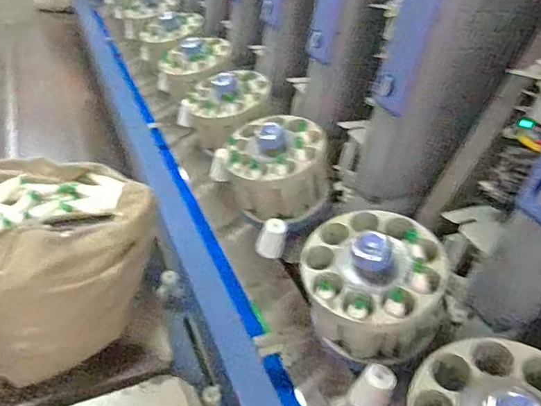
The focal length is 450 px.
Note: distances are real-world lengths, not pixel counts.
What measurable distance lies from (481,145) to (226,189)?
0.981 m

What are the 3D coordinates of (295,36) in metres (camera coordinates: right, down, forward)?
(0.081, -0.567, 1.537)

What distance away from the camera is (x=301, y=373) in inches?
53.63

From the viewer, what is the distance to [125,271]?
34.90 inches

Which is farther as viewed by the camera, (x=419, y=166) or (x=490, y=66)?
(x=419, y=166)

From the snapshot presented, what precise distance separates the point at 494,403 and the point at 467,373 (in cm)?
7.6

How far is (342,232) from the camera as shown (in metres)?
0.920

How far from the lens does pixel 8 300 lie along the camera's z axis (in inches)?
30.00

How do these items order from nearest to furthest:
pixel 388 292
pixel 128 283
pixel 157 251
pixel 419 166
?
pixel 388 292, pixel 128 283, pixel 419 166, pixel 157 251

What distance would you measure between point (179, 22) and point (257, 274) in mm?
1020

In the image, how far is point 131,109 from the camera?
2.361 meters

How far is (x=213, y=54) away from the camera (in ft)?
4.924

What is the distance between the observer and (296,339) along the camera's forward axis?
139.9cm

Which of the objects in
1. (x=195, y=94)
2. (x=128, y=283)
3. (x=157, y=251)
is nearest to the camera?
(x=128, y=283)

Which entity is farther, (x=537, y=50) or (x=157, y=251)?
(x=157, y=251)

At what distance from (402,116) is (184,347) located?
3.070ft

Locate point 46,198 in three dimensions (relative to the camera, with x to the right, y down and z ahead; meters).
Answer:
(-0.515, -0.010, 1.007)

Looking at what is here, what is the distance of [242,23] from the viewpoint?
1.796m

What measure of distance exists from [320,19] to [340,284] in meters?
0.778

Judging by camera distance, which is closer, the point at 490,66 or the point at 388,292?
the point at 388,292

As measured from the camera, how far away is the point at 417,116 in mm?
1077

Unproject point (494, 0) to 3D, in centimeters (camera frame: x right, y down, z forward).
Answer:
(43.9, -40.2, 92.1)

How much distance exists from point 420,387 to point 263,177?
544 millimetres
